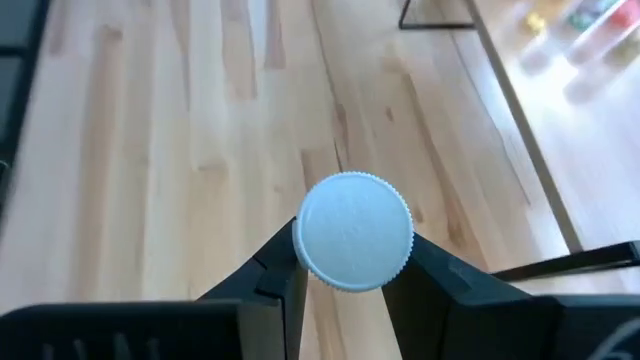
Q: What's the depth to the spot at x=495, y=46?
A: 11.9 in
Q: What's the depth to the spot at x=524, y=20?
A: 12.7 in
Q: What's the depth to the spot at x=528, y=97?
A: 11.1 in
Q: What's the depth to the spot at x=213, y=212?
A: 14.2 in
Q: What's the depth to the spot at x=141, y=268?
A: 12.9 in
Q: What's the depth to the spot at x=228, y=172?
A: 15.0 in
